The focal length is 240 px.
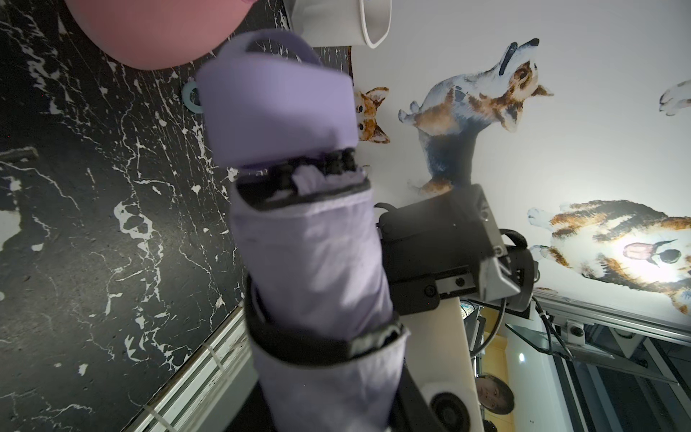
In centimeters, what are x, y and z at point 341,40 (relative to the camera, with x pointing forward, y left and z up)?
(36.8, -0.5, 24.4)

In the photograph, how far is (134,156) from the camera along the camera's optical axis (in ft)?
0.74

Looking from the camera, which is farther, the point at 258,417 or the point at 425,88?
the point at 425,88

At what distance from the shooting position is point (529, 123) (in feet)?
1.85

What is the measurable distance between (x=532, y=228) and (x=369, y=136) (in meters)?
0.51

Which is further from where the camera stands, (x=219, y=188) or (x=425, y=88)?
(x=425, y=88)

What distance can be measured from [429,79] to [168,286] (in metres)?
0.67

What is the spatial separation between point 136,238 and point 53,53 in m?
0.14

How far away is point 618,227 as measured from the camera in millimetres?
571

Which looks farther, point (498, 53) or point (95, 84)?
point (498, 53)

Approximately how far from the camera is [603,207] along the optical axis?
1.868ft

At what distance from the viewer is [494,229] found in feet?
0.48

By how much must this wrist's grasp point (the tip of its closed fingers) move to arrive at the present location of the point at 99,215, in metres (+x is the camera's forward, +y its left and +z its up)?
(0.112, 0.206, 0.047)

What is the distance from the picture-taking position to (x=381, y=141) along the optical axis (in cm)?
72.3

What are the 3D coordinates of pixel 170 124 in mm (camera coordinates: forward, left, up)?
(249, 173, 84)

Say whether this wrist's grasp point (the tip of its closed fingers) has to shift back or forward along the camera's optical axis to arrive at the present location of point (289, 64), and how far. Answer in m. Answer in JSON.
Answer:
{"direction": "back", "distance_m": 0.039}

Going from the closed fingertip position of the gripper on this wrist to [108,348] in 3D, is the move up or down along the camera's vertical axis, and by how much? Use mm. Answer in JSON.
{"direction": "down", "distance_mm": 70}

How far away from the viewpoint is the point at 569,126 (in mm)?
536

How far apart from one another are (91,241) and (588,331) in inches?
41.50

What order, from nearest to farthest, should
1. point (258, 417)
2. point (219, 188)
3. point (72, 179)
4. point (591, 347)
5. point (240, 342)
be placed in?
point (258, 417)
point (72, 179)
point (219, 188)
point (240, 342)
point (591, 347)

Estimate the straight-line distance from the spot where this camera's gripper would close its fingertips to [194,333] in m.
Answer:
0.29

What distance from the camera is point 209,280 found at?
0.32m

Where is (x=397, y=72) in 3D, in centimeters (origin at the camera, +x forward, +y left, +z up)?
(63.0, -15.5, 33.8)

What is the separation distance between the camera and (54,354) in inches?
7.62

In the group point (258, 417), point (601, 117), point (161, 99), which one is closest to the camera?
point (258, 417)

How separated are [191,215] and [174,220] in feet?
0.07

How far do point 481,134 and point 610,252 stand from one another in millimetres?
420
